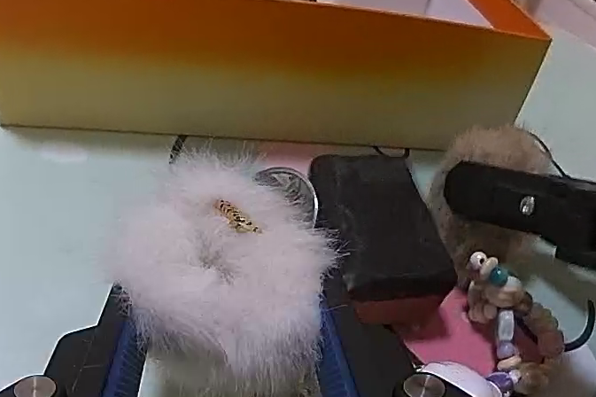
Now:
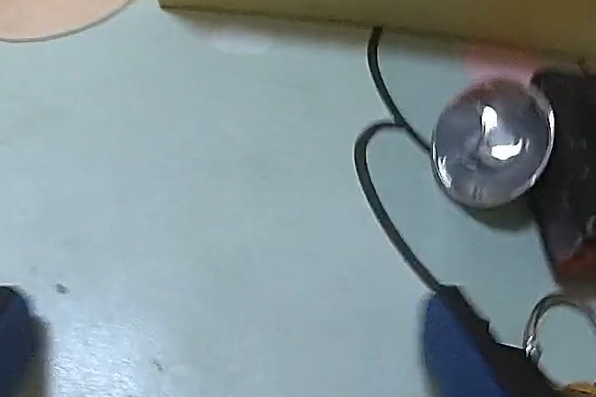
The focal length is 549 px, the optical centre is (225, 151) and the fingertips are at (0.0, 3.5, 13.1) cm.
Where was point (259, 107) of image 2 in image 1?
[73, 207]
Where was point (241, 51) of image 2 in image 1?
[64, 160]
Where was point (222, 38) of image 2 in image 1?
[49, 150]
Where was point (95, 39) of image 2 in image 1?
out of view
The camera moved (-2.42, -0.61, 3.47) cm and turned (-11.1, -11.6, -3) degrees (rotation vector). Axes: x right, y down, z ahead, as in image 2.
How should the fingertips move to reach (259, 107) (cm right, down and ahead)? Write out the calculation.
In image 1: (73, 207)
Lens distortion: small
Without the rotation = (73, 207) rotated by (11.1, 11.6, 3) degrees = (188, 95)
Shift in x = 188 - 259 = -71 px
Pixels from centre = 188 - 225 = -37 px
Depth = (focal length * move right - pixels from centre * move ahead) / shift = (549 * (-2.42) - (-37) * 3.47) / (-71) = (-1328.58 - (-128.39)) / (-71) = -1200.19 / (-71) = 16.9 cm
Right of the camera = (x - centre x) * depth / focal length = (259 - 225) * 16.9 / 549 = 1.0 cm
Down from the camera = (y - centre y) * depth / focal length = (107 - 151) * 16.9 / 549 = -1.4 cm
Offset = (right, down, depth) - fingertips = (1.0, -1.4, 16.9) - (0.0, 3.5, 13.1) = (1.0, -4.9, 3.8) cm
Between the fingers? no
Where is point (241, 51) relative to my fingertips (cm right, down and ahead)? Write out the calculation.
In image 1: (64, 160)
Lens distortion: too large to triangulate
Depth by eye ~ 17.4 cm
Right of the camera = (x - centre x) * depth / focal length = (241 - 225) * 17.4 / 549 = 0.5 cm
Down from the camera = (y - centre y) * depth / focal length = (51 - 151) * 17.4 / 549 = -3.2 cm
Offset = (right, down, depth) - fingertips = (0.5, -3.2, 17.4) - (0.0, 3.5, 13.1) = (0.5, -6.7, 4.3) cm
Between the fingers? no
